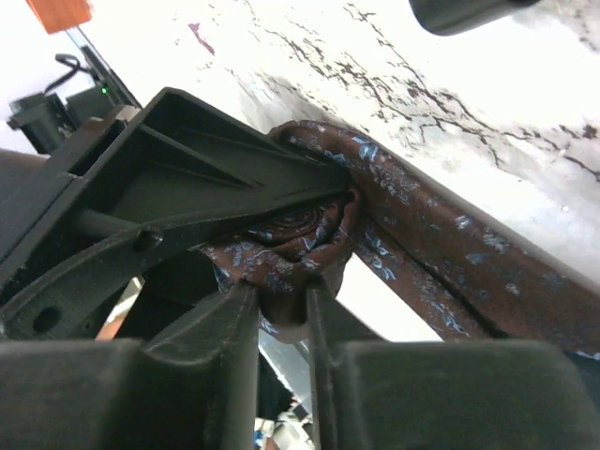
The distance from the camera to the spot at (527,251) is 0.099 m.
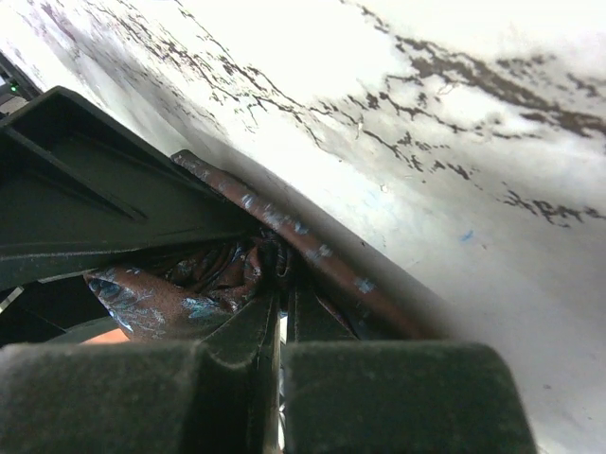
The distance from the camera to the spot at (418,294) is 0.096 m.
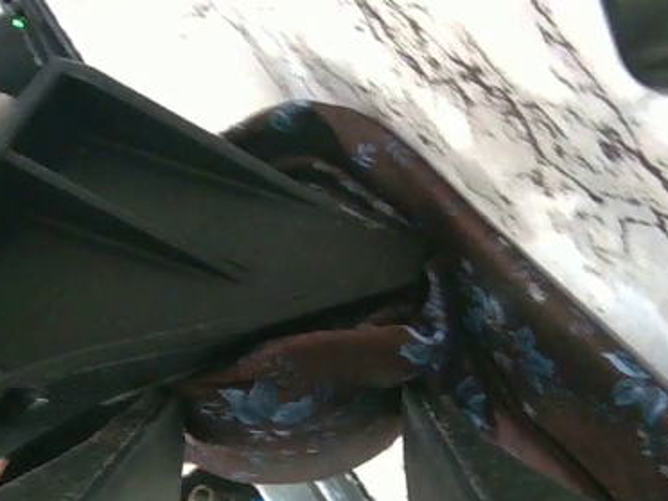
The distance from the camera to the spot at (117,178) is 0.142 m.
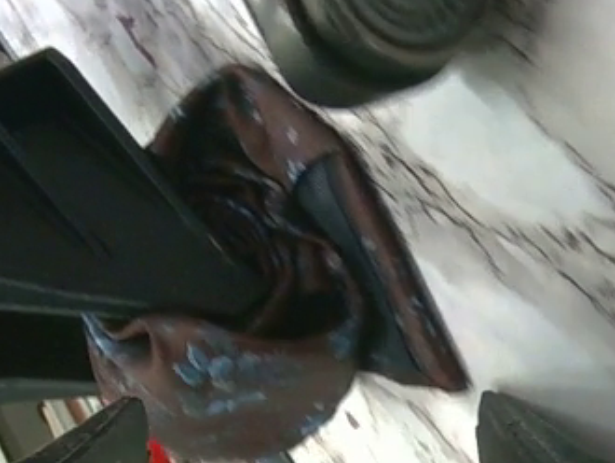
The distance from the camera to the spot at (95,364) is 0.180 m.
